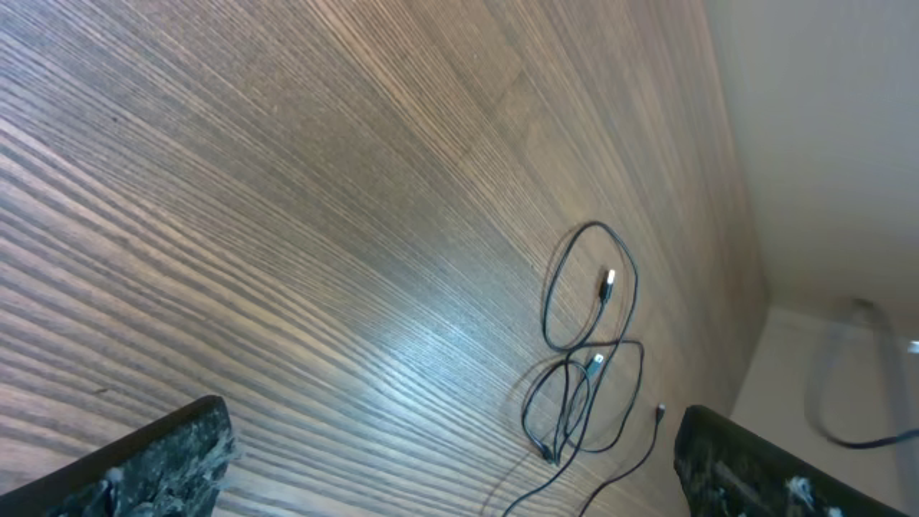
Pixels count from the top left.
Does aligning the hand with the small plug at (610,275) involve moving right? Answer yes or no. Yes.
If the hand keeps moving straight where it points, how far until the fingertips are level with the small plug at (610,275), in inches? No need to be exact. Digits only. 14
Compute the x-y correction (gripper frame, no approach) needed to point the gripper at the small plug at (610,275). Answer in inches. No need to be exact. 6 right; 6 down
